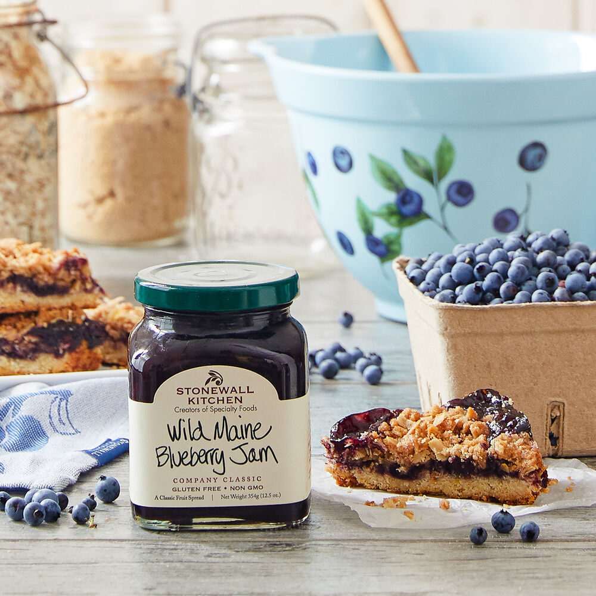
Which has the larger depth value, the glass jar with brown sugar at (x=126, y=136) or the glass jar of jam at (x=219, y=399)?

The glass jar with brown sugar

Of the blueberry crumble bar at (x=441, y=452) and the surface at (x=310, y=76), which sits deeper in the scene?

The surface at (x=310, y=76)

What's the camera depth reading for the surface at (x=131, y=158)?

41.0 in

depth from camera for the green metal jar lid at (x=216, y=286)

22.3 in

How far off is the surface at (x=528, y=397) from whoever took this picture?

26.0 in

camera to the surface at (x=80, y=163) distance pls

41.6 in

